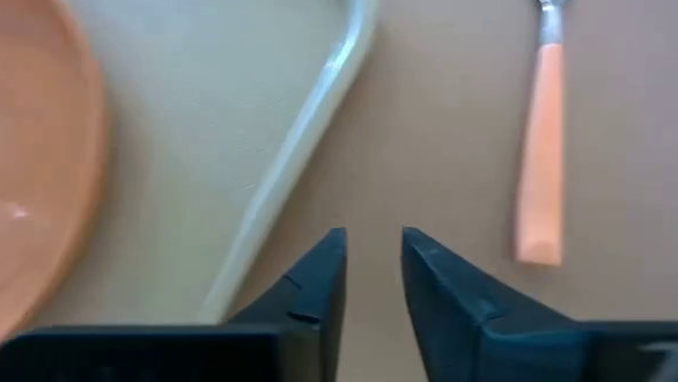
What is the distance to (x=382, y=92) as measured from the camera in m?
0.204

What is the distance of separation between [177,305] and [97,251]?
0.181ft

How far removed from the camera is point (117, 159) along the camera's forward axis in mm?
216

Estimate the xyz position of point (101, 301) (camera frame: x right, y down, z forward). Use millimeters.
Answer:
(-128, 59, 205)

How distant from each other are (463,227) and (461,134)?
48 millimetres

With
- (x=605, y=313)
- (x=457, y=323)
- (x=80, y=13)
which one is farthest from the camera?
(x=80, y=13)

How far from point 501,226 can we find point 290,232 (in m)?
0.107

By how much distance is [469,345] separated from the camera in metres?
0.066

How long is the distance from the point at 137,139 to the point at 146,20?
0.243 ft

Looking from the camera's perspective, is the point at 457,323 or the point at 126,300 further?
the point at 126,300

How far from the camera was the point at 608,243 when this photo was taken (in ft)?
0.595

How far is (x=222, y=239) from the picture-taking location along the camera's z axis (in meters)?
0.203

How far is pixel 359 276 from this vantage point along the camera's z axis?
0.630 feet

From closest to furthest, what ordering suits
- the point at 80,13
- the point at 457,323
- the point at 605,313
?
1. the point at 457,323
2. the point at 605,313
3. the point at 80,13

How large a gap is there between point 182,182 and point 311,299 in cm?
16.6

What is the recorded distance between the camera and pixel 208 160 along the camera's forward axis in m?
0.210

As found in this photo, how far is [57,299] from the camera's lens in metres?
0.208

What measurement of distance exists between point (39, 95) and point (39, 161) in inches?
1.53

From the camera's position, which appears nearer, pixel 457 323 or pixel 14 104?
pixel 457 323

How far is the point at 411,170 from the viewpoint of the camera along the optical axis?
7.75 inches

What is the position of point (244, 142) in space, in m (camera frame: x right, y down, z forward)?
(-0.052, -0.026, 0.208)

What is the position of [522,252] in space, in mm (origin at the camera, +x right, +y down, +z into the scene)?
(89, 30, 181)
